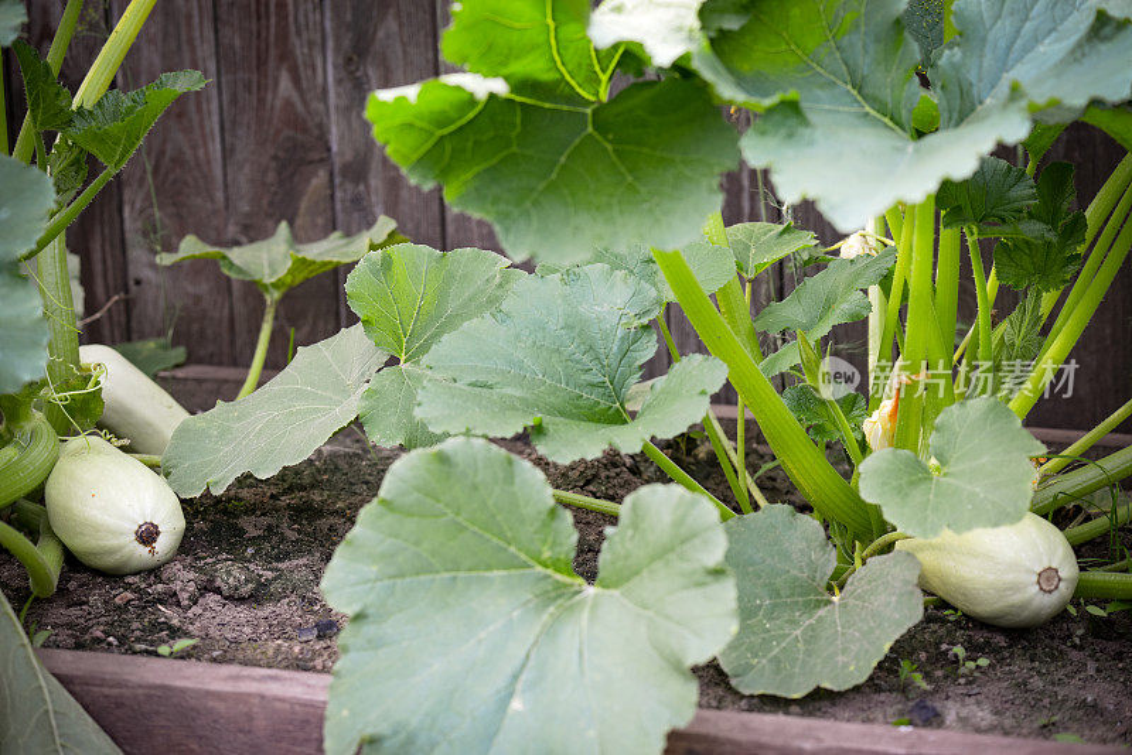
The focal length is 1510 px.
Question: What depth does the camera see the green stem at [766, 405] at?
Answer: 1.29 metres

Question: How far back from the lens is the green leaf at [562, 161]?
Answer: 1.16 metres

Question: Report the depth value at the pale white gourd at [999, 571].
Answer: 1.26 metres

